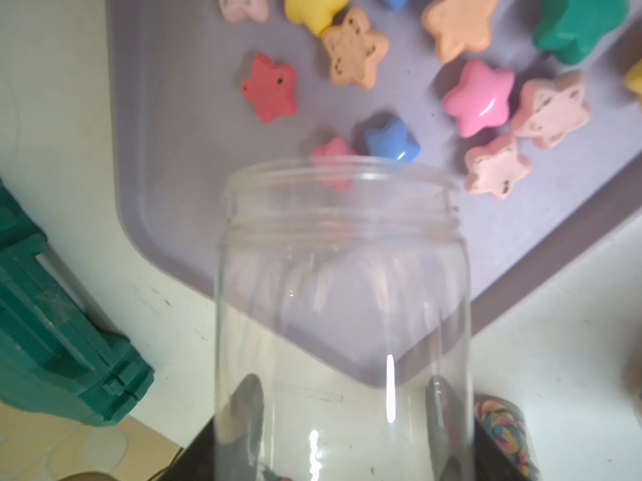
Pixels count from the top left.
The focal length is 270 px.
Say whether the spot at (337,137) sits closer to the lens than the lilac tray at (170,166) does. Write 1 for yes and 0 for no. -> 1
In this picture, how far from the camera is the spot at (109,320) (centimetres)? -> ~29.4cm
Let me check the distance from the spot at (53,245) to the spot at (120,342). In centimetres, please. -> ~10.1cm
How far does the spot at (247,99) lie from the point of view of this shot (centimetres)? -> ~12.5cm
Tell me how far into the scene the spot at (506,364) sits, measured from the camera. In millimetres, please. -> ~165mm
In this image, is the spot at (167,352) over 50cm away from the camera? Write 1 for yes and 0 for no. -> 0
